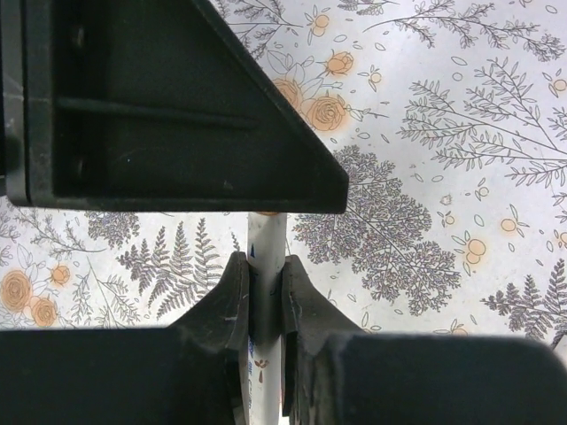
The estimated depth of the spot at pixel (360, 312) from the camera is 10.7 inches.
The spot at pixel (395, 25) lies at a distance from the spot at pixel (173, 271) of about 10.1 inches.
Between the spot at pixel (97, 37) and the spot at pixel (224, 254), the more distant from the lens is the spot at pixel (224, 254).
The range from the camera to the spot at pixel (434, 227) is 10.4 inches.
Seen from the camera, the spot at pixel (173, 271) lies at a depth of 12.3 inches.
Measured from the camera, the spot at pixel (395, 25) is 11.2 inches away.
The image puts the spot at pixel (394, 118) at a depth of 11.0 inches.
